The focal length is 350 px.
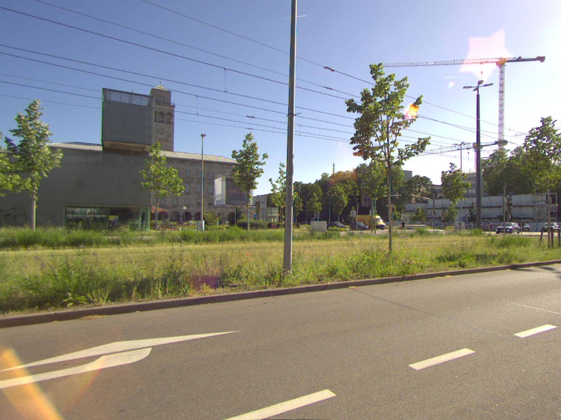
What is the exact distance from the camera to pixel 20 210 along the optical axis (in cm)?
3065

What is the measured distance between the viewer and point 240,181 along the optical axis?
65.6 ft

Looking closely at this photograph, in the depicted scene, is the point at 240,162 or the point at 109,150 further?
the point at 109,150

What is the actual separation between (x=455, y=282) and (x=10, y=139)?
17102 mm

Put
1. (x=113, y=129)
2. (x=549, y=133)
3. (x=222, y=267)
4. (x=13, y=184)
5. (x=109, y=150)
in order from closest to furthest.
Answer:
(x=222, y=267), (x=549, y=133), (x=13, y=184), (x=113, y=129), (x=109, y=150)

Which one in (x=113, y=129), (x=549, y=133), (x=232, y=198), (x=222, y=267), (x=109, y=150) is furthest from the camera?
(x=232, y=198)

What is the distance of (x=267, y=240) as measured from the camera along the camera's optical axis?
17.0 metres

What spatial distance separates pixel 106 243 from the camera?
14.1 meters

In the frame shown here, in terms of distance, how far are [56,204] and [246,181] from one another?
21.8 m

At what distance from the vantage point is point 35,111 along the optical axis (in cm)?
1503

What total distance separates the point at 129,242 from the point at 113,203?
849 inches

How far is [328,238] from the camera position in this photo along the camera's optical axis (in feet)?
64.2

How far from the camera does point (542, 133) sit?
15.8 metres

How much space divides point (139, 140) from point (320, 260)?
3077cm

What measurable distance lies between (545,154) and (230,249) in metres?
14.8

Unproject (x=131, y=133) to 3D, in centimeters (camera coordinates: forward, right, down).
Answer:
(3462, -1469, -730)

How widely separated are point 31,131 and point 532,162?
73.2 ft

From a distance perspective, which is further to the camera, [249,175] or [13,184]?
[13,184]

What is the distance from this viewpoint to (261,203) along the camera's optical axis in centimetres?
7807

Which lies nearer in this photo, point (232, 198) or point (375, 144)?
point (375, 144)

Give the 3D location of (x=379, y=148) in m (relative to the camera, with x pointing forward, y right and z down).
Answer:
(10.34, 3.01, -1.79)

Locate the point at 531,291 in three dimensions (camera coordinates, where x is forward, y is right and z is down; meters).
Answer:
(6.85, 5.09, 1.59)

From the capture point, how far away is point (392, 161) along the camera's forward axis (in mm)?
10428
